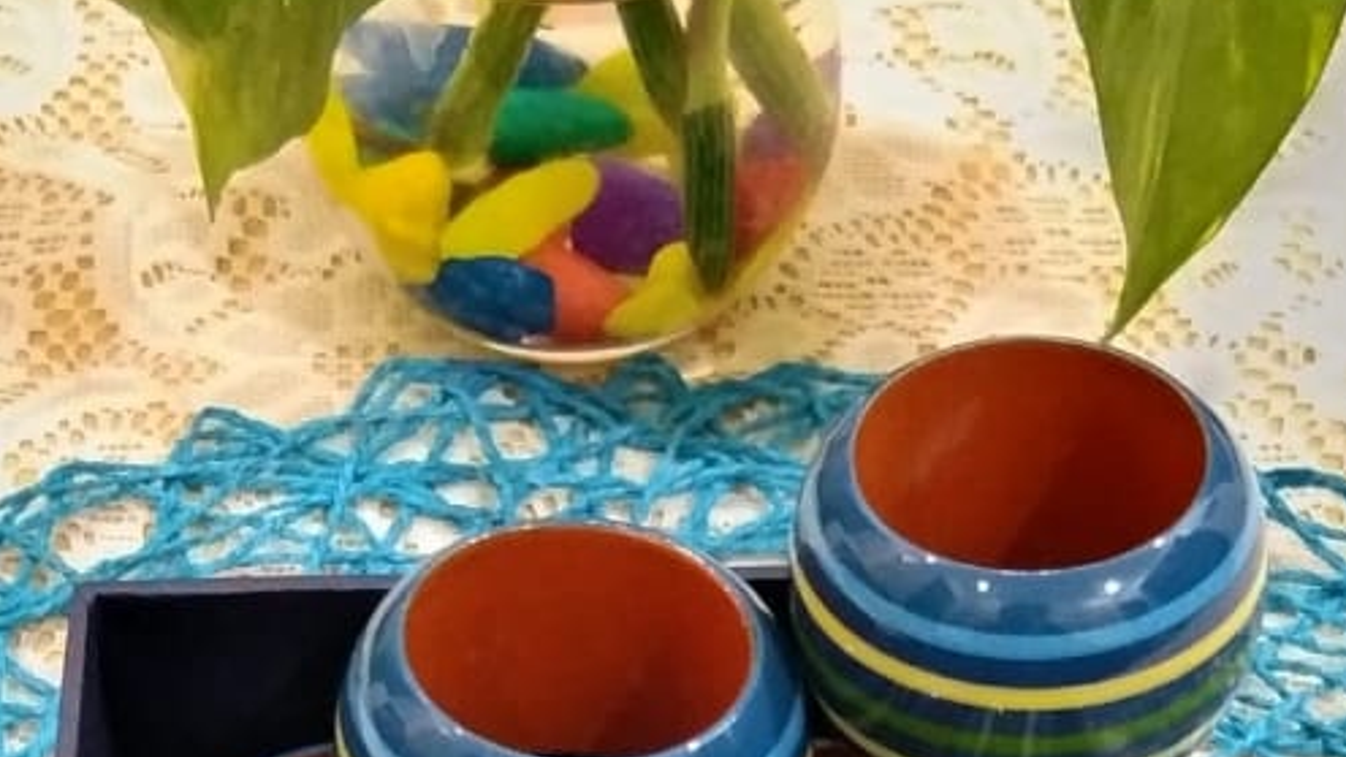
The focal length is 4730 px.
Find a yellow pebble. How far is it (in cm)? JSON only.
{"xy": [386, 193], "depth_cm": 59.2}
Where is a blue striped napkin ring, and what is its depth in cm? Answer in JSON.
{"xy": [576, 752], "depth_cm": 51.3}
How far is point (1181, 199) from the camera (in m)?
0.414
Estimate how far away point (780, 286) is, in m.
0.624
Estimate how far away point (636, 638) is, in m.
0.502
